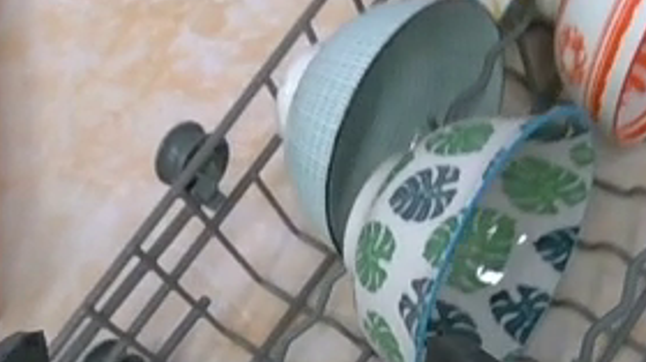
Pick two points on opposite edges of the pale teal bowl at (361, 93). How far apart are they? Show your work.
Physical span ≈ 10.1 cm
Edges: (291, 177), (484, 8)
Span in pixels = √((484 - 291)² + (177 - 8)²) = 257 px
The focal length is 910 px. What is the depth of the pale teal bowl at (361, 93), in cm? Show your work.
Depth = focal length · physical span / span in pixels = 910 · 10.1 / 257 = 35.8 cm
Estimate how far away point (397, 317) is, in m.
0.29
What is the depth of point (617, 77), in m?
0.32
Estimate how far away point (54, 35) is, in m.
0.56
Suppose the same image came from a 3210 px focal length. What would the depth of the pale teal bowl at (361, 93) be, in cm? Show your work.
Depth = focal length · physical span / span in pixels = 3210 · 10.1 / 257 = 126.2 cm
